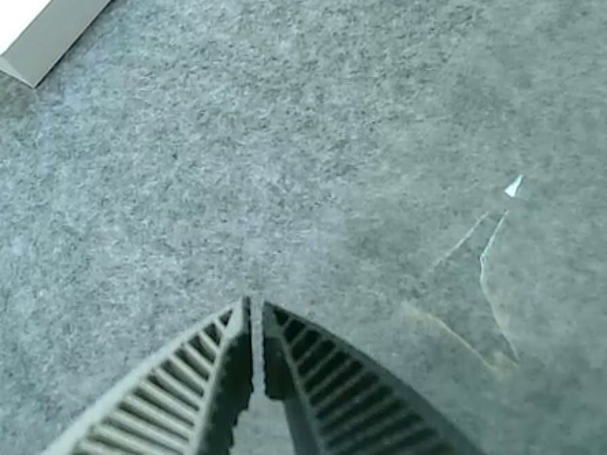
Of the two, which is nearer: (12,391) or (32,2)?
(12,391)

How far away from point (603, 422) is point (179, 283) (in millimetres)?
127

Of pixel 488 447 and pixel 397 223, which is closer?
pixel 488 447

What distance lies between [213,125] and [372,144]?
6.1 cm

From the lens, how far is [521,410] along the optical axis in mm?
159

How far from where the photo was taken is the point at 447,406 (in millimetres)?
164

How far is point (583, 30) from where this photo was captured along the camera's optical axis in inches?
7.95

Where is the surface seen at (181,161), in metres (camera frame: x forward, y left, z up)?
(0.222, 0.044, 0.024)

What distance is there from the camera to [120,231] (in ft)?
0.71

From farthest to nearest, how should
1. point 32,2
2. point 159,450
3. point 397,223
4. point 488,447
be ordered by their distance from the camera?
1. point 32,2
2. point 397,223
3. point 488,447
4. point 159,450

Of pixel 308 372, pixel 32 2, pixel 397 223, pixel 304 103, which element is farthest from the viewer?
pixel 32 2

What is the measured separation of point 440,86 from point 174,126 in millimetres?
98

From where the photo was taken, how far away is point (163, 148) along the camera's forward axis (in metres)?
0.23

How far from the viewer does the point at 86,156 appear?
0.23m

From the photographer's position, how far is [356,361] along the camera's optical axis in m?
0.11

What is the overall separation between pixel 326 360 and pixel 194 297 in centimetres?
9.3

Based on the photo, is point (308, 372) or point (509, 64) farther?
point (509, 64)

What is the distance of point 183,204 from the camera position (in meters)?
0.21

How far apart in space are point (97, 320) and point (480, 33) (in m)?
0.16

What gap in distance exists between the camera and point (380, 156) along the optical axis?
0.661ft

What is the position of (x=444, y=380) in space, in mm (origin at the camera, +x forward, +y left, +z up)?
(167, -38, -41)

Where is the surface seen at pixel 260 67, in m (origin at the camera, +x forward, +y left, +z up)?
(0.232, 0.016, 0.060)

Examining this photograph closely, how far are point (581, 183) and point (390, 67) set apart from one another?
0.248 ft
